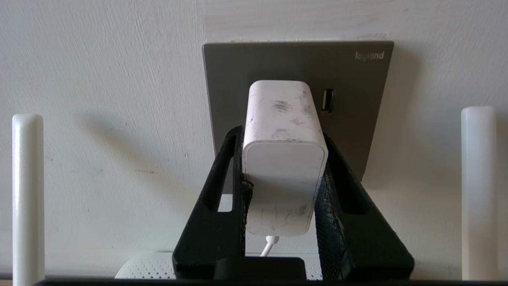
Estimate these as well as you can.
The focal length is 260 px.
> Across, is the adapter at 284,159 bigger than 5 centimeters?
No
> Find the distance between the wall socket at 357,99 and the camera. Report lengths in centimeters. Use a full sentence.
The range from the camera to the wall socket at 357,99 is 12.3 centimeters.
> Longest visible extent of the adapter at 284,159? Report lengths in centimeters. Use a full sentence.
The physical length of the adapter at 284,159 comes to roughly 6.9 centimeters.
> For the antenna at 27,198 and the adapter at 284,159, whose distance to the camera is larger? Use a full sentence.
Of the antenna at 27,198 and the adapter at 284,159, the one sitting further away is the antenna.
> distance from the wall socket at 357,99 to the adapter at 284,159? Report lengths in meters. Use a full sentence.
The wall socket at 357,99 and the adapter at 284,159 are 0.058 meters apart.
